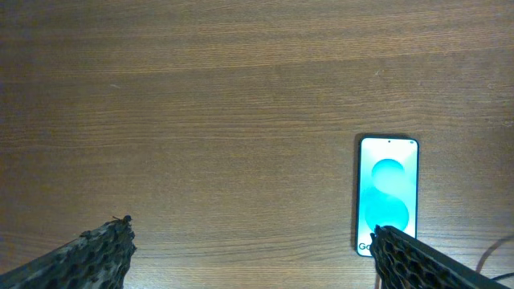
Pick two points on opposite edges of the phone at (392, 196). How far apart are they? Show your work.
True span ~ 7.6 cm
Endpoints: (357, 195), (417, 198)
Span in pixels = sqrt((417 - 357)**2 + (198 - 195)**2) = 60 px
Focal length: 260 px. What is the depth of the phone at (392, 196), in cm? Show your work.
Depth = focal length * true span / span in pixels = 260 * 7.6 / 60 = 32.9 cm
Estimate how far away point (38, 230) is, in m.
0.382
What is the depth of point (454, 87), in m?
0.352
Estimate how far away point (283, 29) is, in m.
0.374
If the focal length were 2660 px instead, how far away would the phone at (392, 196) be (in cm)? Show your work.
Depth = focal length * true span / span in pixels = 2660 * 7.6 / 60 = 336.9 cm
